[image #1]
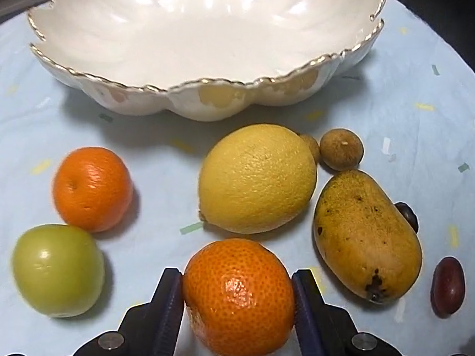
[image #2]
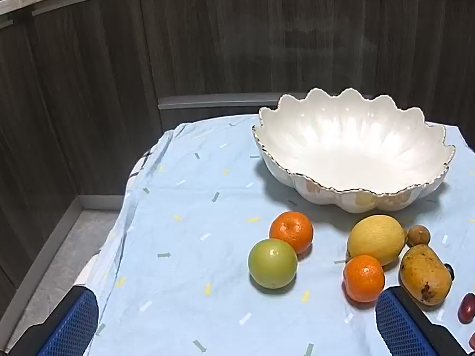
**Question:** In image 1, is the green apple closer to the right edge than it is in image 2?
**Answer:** no

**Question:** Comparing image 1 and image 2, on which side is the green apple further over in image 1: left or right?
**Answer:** left

